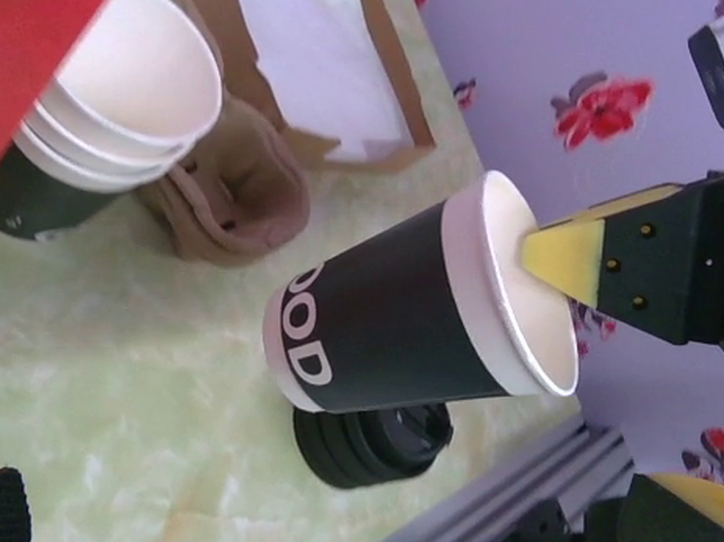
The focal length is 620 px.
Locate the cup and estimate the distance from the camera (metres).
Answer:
(393, 327), 0.224 metres

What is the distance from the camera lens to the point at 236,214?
0.427m

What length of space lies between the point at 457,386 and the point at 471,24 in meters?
0.755

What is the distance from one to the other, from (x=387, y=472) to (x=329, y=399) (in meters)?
0.158

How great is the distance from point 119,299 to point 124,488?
11.0 cm

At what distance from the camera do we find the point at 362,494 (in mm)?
447

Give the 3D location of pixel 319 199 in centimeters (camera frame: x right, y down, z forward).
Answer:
(-3.7, -6.2, 53.5)

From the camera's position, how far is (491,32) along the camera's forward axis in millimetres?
848

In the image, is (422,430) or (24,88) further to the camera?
(422,430)

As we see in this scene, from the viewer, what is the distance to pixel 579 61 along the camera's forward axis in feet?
2.565

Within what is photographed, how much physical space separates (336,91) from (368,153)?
66 millimetres

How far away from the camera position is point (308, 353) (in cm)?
25.0

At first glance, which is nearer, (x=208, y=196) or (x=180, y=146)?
(x=180, y=146)

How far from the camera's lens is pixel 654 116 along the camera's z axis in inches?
28.96

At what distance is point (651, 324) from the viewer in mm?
243

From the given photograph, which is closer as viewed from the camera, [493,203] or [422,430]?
[493,203]

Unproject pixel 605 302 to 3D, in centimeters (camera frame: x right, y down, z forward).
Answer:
(9.4, 1.2, 24.6)

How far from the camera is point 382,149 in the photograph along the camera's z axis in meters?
0.595
